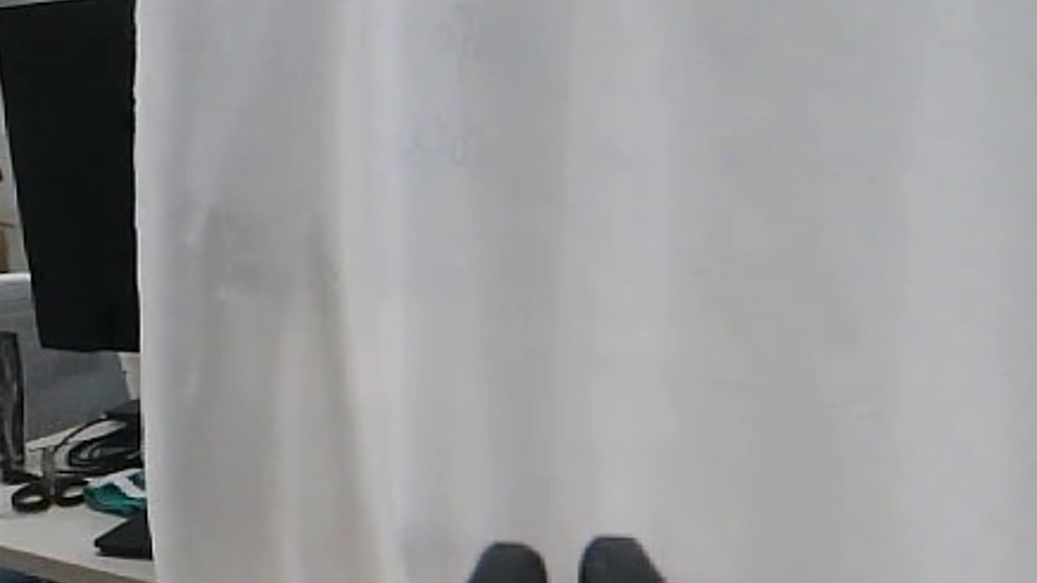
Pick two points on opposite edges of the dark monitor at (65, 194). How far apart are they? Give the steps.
Physical size: about 38.7 cm
Edges: (62, 2), (68, 349)
Size in pixels = sqrt((68 - 62)^2 + (349 - 2)^2) = 347 px
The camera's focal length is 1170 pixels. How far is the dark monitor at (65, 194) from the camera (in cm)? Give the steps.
Depth = focal length * physical size / size in pixels = 1170 * 38.7 / 347 = 130.5 cm
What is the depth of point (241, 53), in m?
0.86
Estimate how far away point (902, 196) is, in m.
0.67
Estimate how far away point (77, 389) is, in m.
2.17
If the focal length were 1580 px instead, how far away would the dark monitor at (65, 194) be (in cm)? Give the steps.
Depth = focal length * physical size / size in pixels = 1580 * 38.7 / 347 = 176.2 cm
